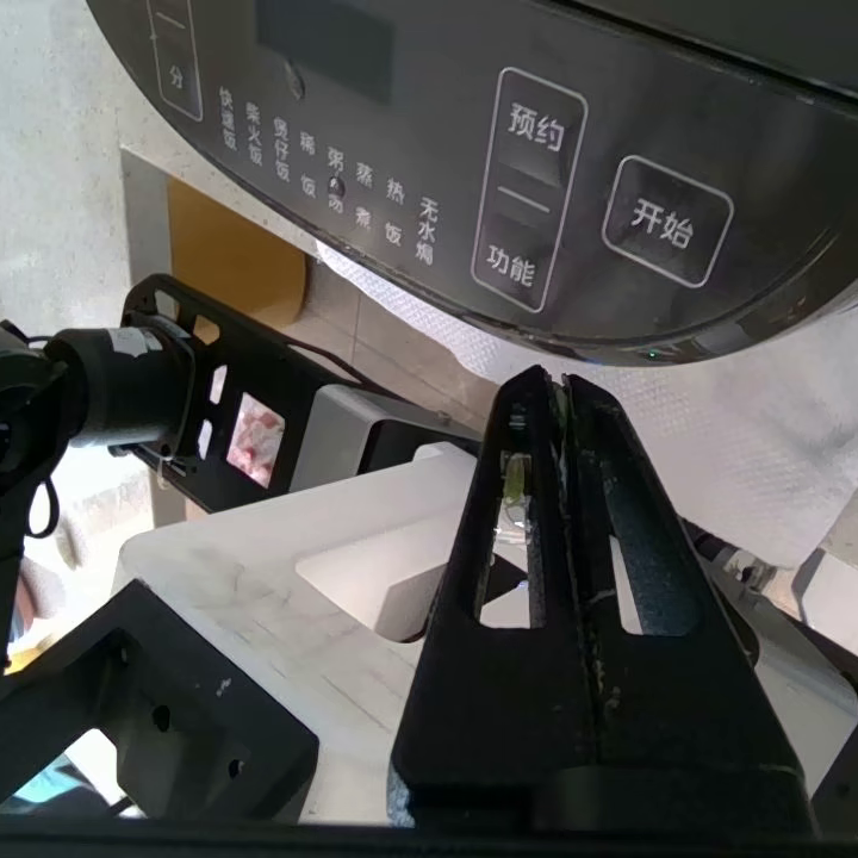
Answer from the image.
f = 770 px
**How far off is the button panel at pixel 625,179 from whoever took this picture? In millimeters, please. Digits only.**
138

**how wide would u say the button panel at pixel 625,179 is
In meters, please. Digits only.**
0.022

